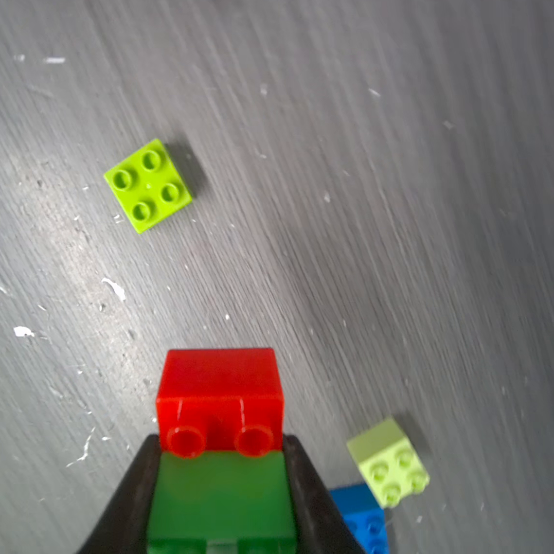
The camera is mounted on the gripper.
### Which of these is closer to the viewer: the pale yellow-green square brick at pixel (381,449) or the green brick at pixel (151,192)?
The green brick

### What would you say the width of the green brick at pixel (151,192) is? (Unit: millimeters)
31mm

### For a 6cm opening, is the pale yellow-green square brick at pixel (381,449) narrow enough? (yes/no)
Yes

